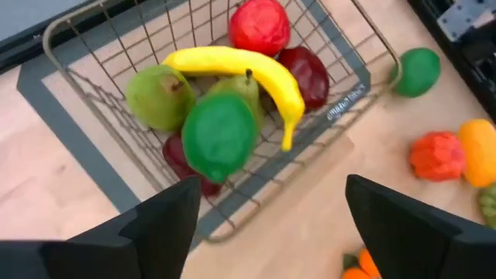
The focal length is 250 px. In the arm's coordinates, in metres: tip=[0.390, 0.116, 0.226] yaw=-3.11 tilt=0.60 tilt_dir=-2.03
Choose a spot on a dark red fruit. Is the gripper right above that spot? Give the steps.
Dark red fruit: at (308, 74)
Spot straight below the gripper: (219, 186)
Gap right in the picture ~ 0.112 m
Gap up in the picture ~ 0.136 m
Picture right, in the arm's axes = (cos(yaw), sin(yaw)) = (cos(-3.11), sin(-3.11)) = (-1.000, -0.032)
Picture up, in the arm's axes = (-sin(yaw), cos(yaw)) = (0.032, -1.000)
Move = gap right * picture right + gap up * picture up = 0.112 * (-1.000, -0.032) + 0.136 * (0.032, -1.000) = (-0.108, -0.140) m
Target = tip + move = (0.390, 0.116) + (-0.108, -0.140) = (0.282, -0.024) m
Length of the move = sqrt((-0.108)**2 + (-0.140)**2) = 0.177 m
Lined up (within 0.02 m)? 0.177 >= 0.02, so no
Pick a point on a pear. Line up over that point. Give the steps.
Pear: at (159, 98)
Spot straight below the gripper: (219, 186)
Gap right in the picture ~ -0.058 m
Gap up in the picture ~ 0.088 m
Picture right, in the arm's axes = (cos(yaw), sin(yaw)) = (cos(-3.11), sin(-3.11)) = (-1.000, -0.032)
Picture up, in the arm's axes = (-sin(yaw), cos(yaw)) = (0.032, -1.000)
Move = gap right * picture right + gap up * picture up = -0.058 * (-1.000, -0.032) + 0.088 * (0.032, -1.000) = (0.061, -0.086) m
Target = tip + move = (0.390, 0.116) + (0.061, -0.086) = (0.451, 0.030) m
Length of the move = sqrt(0.061**2 + (-0.086)**2) = 0.105 m
Already lined up (within 0.02 m)? 0.105 >= 0.02, so no
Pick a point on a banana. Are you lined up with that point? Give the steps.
Banana: at (266, 71)
Spot straight below the gripper: (219, 186)
Gap right in the picture ~ 0.051 m
Gap up in the picture ~ 0.122 m
Picture right, in the arm's axes = (cos(yaw), sin(yaw)) = (cos(-3.11), sin(-3.11)) = (-1.000, -0.032)
Picture up, in the arm's axes = (-sin(yaw), cos(yaw)) = (0.032, -1.000)
Move = gap right * picture right + gap up * picture up = 0.051 * (-1.000, -0.032) + 0.122 * (0.032, -1.000) = (-0.047, -0.124) m
Target = tip + move = (0.390, 0.116) + (-0.047, -0.124) = (0.343, -0.008) m
Length of the move = sqrt((-0.047)**2 + (-0.124)**2) = 0.133 m
Lined up (within 0.02 m)? 0.133 >= 0.02, so no
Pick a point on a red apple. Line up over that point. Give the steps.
Red apple: at (260, 25)
Spot straight below the gripper: (219, 186)
Gap right in the picture ~ 0.049 m
Gap up in the picture ~ 0.187 m
Picture right, in the arm's axes = (cos(yaw), sin(yaw)) = (cos(-3.11), sin(-3.11)) = (-1.000, -0.032)
Picture up, in the arm's axes = (-sin(yaw), cos(yaw)) = (0.032, -1.000)
Move = gap right * picture right + gap up * picture up = 0.049 * (-1.000, -0.032) + 0.187 * (0.032, -1.000) = (-0.043, -0.189) m
Target = tip + move = (0.390, 0.116) + (-0.043, -0.189) = (0.347, -0.073) m
Length of the move = sqrt((-0.043)**2 + (-0.189)**2) = 0.194 m
Already lined up (within 0.02 m)? 0.194 >= 0.02, so no
